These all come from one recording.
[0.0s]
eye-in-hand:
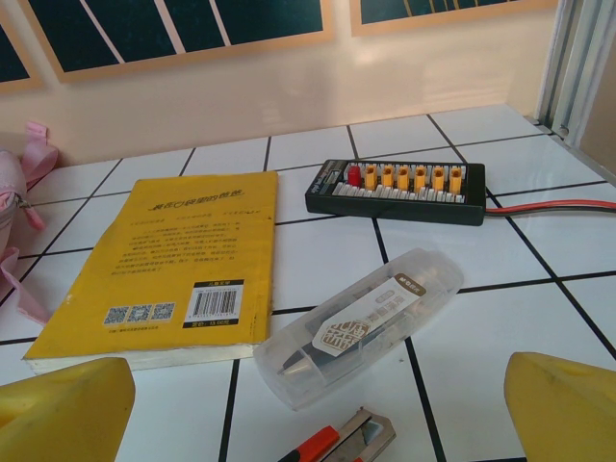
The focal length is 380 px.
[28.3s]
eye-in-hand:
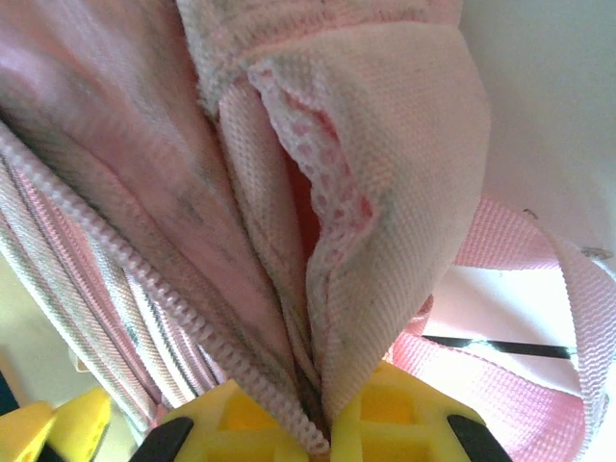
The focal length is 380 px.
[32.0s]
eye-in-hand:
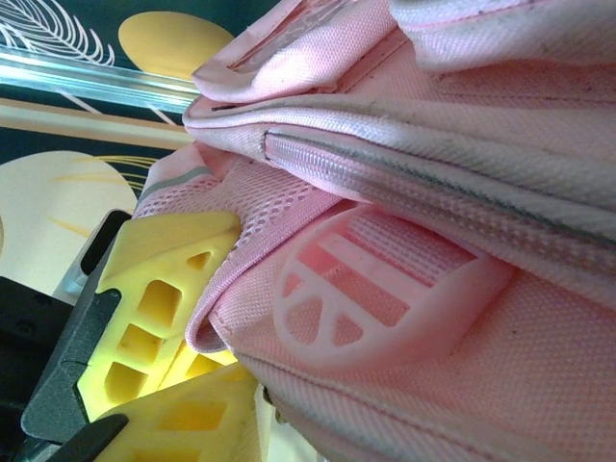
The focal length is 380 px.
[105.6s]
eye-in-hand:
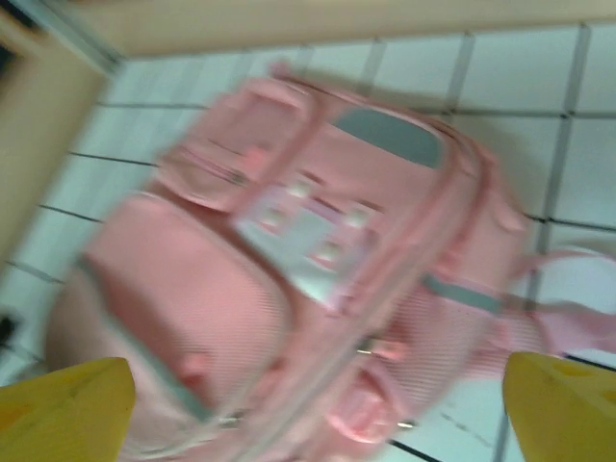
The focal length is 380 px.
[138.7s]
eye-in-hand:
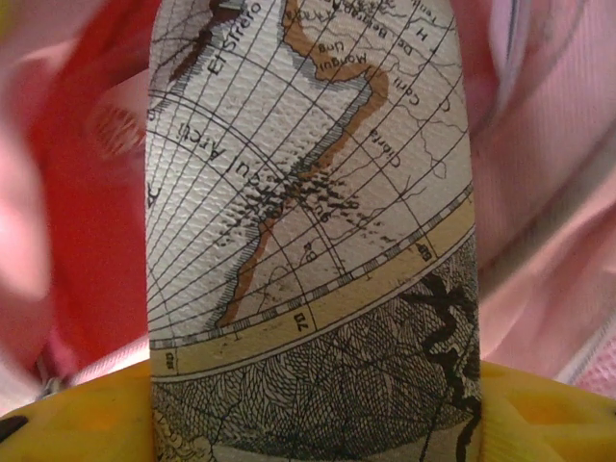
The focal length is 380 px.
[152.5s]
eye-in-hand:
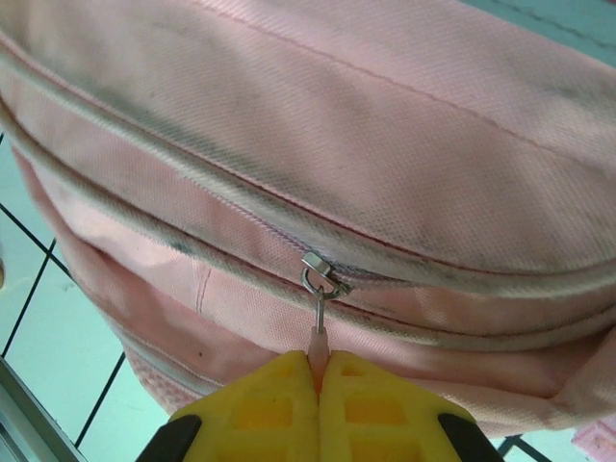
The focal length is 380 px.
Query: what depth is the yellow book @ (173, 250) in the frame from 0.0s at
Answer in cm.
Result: 29.2 cm
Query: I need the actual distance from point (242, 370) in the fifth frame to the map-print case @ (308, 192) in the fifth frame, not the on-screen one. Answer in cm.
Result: 3.1 cm
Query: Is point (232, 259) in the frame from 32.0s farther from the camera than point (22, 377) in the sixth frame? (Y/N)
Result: N
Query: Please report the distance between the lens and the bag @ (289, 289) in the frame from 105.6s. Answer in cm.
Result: 27.5 cm
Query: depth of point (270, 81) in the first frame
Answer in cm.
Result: 45.1 cm
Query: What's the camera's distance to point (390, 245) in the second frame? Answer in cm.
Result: 6.4 cm
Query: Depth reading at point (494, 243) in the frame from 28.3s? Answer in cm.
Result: 10.7 cm
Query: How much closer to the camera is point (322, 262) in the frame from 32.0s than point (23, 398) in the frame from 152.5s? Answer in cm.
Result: 21.0 cm
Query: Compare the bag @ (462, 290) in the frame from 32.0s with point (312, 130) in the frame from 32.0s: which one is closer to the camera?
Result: the bag @ (462, 290) in the frame from 32.0s
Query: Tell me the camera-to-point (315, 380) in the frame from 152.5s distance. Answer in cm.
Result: 7.9 cm
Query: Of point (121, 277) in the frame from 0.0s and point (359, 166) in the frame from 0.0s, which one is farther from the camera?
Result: point (359, 166) in the frame from 0.0s
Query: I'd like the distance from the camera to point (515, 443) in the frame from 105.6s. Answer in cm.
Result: 25.8 cm
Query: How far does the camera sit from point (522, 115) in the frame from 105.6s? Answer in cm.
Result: 33.9 cm
